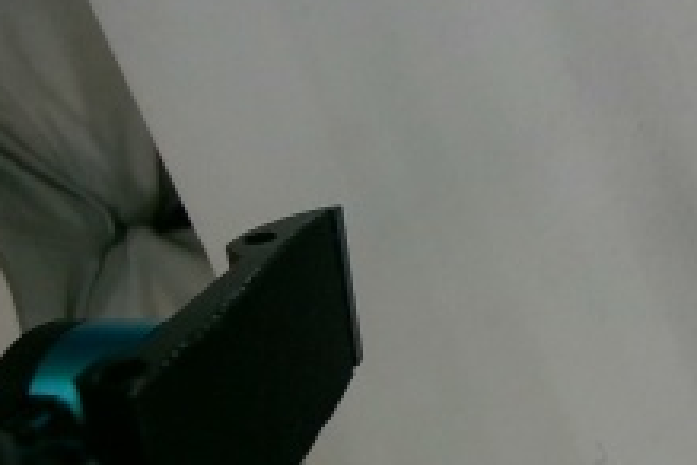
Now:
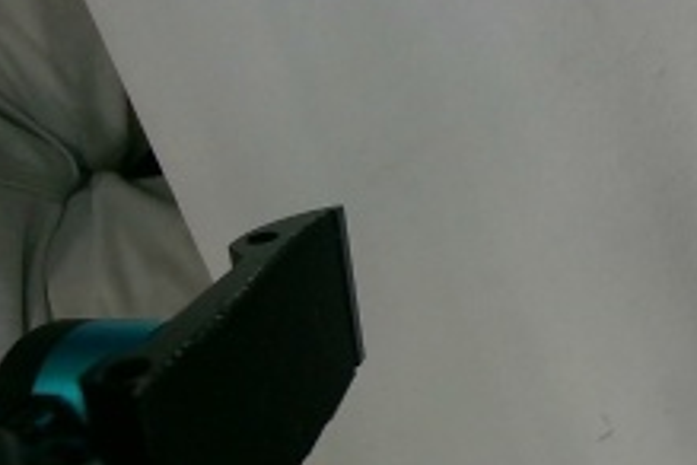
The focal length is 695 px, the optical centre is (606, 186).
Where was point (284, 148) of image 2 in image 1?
[303, 207]
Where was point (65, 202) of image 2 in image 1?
[102, 256]
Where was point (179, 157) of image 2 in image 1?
[210, 219]
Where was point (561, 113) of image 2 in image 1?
[550, 167]
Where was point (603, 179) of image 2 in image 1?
[590, 226]
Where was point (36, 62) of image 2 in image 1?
[76, 129]
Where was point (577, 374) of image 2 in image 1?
[572, 405]
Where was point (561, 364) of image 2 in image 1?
[558, 397]
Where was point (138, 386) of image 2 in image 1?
on the gripper
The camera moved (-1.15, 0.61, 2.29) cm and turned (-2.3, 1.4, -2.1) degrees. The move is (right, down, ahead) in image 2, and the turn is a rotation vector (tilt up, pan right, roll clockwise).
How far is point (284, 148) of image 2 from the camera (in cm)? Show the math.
Match in image 1: (303, 207)
Lens distortion: small
With the camera's turn undone = (303, 207) rotated by (2.3, -1.4, 2.1) degrees = (283, 168)
Shift in y = 168 − 148 = 20 px
Pixels from centre = 168 − 186 = -18 px
Depth = (focal length × move down − pixels from centre × move ahead) ÷ shift = (695 × 0.61 − (-18) × 2.29) ÷ 20 = (423.95 − (-41.22)) ÷ 20 = 465.17 ÷ 20 = 23.3 cm
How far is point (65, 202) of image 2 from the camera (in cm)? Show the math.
Match in image 1: (102, 256)
Lens distortion: too large to triangulate
Depth by eye ≈ 40.2 cm
